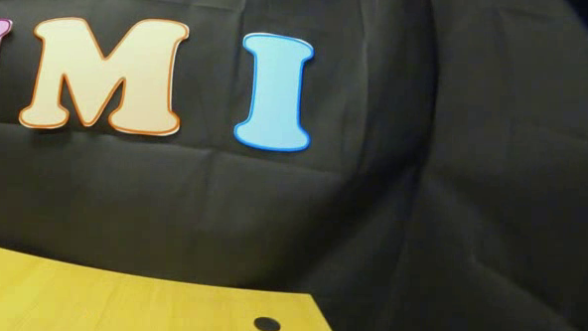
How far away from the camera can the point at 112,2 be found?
577 millimetres

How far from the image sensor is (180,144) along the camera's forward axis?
2.038ft

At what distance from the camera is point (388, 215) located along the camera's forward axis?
0.818m

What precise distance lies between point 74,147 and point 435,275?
0.901 m

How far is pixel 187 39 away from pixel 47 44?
0.305 meters

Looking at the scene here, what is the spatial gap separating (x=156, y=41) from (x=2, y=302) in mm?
649

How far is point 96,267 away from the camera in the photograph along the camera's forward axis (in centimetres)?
58.3

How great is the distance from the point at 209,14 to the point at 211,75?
17.1cm

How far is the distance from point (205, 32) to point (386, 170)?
53.6 centimetres

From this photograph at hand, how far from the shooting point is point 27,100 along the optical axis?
516 mm

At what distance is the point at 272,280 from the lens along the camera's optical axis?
2.365 feet

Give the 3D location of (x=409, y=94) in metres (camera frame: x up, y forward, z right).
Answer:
(0.219, 0.832, 0.326)

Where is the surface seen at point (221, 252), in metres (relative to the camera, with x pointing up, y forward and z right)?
(-0.211, 0.667, -0.150)

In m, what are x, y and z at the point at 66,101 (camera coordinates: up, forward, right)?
(0.173, 0.543, -0.439)

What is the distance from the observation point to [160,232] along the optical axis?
2.037 feet

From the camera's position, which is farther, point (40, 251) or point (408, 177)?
point (408, 177)

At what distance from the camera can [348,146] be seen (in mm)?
744

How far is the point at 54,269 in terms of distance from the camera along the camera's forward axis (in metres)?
0.494

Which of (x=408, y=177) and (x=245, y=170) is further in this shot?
(x=408, y=177)

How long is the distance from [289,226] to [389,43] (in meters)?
0.612

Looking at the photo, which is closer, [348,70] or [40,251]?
[40,251]
